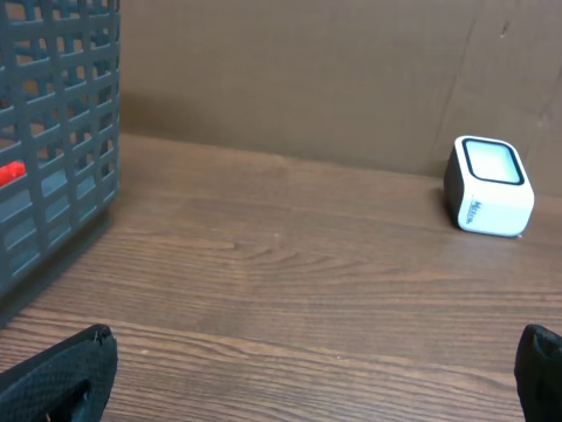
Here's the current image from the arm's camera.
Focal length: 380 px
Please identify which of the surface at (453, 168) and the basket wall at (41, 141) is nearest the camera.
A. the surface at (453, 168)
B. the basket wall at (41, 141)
B. the basket wall at (41, 141)
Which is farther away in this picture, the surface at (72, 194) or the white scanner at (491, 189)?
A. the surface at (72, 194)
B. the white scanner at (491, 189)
B. the white scanner at (491, 189)
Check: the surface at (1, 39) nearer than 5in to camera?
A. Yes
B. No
B. No
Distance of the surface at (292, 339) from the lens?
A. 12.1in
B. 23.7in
A. 12.1in
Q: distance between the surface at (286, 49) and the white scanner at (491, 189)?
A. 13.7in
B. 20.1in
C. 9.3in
A. 13.7in
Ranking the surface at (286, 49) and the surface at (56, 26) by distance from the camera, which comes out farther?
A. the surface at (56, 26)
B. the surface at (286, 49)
B. the surface at (286, 49)
